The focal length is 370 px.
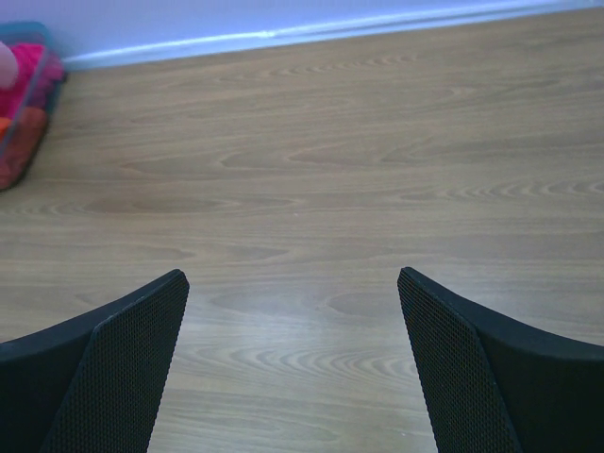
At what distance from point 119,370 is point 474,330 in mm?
90

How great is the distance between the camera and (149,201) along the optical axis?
1.872 ft

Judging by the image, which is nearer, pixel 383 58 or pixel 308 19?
pixel 383 58

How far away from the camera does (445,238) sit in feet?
1.479

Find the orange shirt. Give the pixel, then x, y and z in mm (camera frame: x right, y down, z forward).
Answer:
(17, 142), at (-485, -148, 624)

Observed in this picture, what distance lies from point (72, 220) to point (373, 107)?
1.647 ft

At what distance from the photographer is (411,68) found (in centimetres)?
55.8

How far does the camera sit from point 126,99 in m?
0.670

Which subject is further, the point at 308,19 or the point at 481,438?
the point at 308,19

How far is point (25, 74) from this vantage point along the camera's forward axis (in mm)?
679

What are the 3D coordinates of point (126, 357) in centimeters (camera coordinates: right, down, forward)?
(-4.8, 3.5, 10.1)

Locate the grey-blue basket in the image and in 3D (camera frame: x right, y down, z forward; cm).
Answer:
[21, 28], at (-53.6, -38.0, 70.0)

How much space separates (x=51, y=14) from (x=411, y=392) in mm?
866

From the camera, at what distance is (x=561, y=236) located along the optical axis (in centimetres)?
42.3

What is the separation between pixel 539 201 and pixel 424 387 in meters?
0.411

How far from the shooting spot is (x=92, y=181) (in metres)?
0.612

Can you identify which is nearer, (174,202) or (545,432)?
(545,432)

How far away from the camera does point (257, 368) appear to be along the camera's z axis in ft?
1.448

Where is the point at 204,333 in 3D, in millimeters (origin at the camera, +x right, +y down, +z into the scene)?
(-126, 132, 472)

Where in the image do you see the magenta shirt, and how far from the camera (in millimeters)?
(38, 66), 669 millimeters
